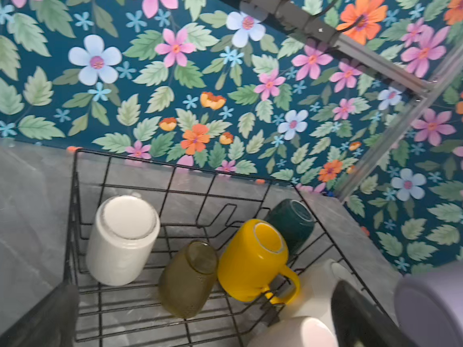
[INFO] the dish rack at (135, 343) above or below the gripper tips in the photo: Below
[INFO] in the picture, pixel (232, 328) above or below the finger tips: Below
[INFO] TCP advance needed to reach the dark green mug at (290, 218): 0.293 metres
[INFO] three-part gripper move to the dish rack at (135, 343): Left by 0.092 metres, down by 0.273 metres, forward by 0.131 metres
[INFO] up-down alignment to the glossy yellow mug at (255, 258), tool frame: Down by 0.219 metres
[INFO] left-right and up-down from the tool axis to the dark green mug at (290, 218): Right by 0.139 metres, down by 0.229 metres
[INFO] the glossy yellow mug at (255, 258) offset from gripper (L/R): Right by 0.065 metres
